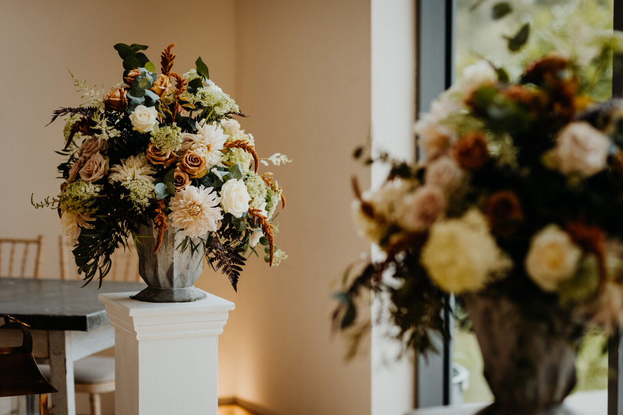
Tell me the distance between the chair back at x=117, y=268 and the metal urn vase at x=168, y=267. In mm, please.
1907 mm
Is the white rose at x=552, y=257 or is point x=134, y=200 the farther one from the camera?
The more distant is point x=134, y=200.
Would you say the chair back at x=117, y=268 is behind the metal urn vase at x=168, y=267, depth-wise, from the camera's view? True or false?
true
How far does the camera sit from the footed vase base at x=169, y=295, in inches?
It's roughly 71.7 in from the lens.
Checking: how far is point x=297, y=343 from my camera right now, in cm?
Its depth is about 313.0 cm.
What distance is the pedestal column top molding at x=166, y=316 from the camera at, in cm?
Depth: 177.6 cm.
